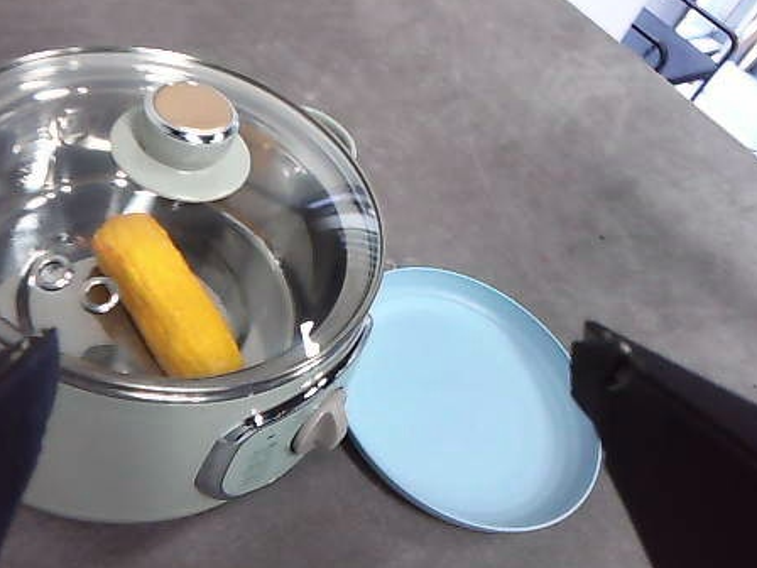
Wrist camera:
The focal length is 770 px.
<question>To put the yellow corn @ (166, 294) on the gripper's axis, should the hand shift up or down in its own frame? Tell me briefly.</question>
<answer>You'd move down.</answer>
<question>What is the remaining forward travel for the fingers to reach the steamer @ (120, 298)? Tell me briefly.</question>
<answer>About 27.4 centimetres, forward only.</answer>
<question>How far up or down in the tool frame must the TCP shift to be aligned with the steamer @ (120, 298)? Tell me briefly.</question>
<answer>Move the gripper 13.6 centimetres down.</answer>
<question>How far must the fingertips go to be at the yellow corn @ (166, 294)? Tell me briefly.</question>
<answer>Looks like 29.6 centimetres.</answer>
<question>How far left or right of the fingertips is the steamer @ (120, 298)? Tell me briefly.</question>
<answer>Roughly 11.4 centimetres to the left.</answer>
